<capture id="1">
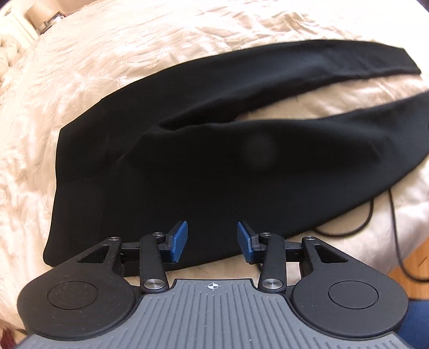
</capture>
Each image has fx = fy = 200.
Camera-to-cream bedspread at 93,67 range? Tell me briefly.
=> 37.1 cm.
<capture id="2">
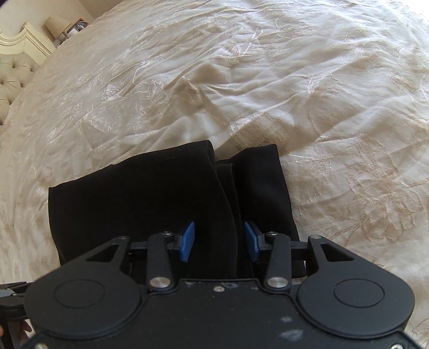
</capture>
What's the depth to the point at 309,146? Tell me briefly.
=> It's about 17.0 cm away.
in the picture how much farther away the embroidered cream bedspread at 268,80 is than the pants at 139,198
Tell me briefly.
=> The embroidered cream bedspread at 268,80 is farther by 5.1 cm.
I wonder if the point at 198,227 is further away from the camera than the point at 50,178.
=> Nope.
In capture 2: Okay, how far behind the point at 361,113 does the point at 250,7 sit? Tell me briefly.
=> It's 13.5 cm deeper.
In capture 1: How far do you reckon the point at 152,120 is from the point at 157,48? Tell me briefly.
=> The distance is about 20.6 cm.
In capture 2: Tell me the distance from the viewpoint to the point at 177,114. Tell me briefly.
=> Close to 23.4 cm.
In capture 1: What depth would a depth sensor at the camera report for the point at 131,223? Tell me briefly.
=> I'd say 21.5 cm.
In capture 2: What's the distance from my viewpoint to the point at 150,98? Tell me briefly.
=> About 26.0 cm from the camera.
